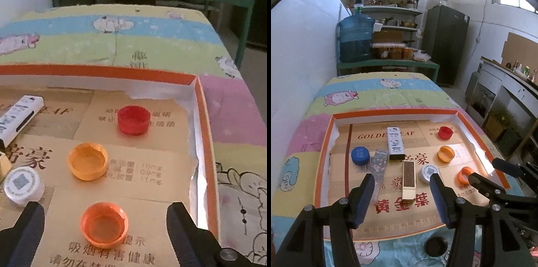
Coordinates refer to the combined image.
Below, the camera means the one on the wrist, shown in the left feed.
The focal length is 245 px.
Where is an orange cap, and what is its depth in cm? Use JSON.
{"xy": [105, 225], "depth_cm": 15.5}
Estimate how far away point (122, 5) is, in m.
0.570
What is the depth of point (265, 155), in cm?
19.9
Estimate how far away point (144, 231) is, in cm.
15.5
